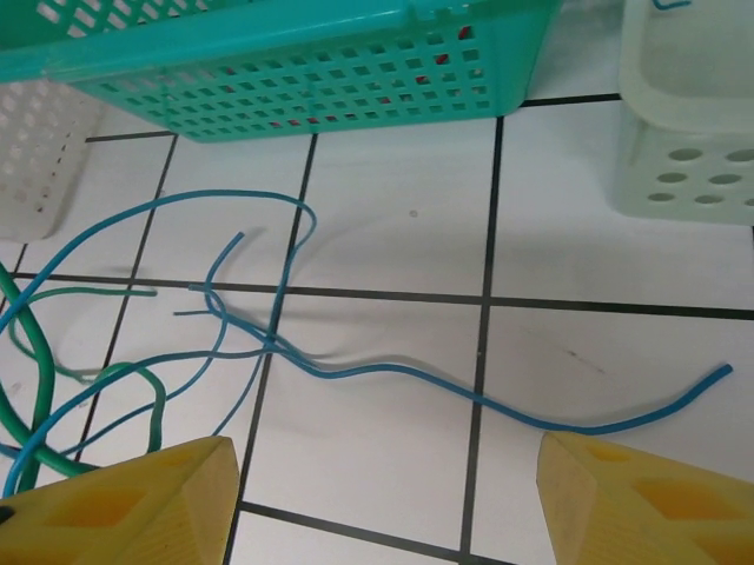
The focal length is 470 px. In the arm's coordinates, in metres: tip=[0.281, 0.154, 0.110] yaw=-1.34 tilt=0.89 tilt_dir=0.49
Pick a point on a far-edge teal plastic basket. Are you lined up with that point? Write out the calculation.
Far-edge teal plastic basket: at (295, 77)
Where the gripper would land if lowered straight down: (464, 465)
Offset right in the image ≈ -0.045 m
Offset up in the image ≈ 0.147 m
Image right, in the arm's axes = (cos(yaw), sin(yaw)) = (cos(-1.34), sin(-1.34)) = (0.229, -0.973)
Image up, in the arm's axes = (-sin(yaw), cos(yaw)) = (0.973, 0.229)
Move = offset right · image right + offset up · image up = -0.045 · (0.229, -0.973) + 0.147 · (0.973, 0.229) = (0.133, 0.077) m
Goal = tip + move = (0.281, 0.154) + (0.133, 0.077) = (0.414, 0.231) m
Length of the move = √(0.133² + 0.077²) = 0.154 m
Lined up (within 0.02 m)? 0.154 ≥ 0.02, so no
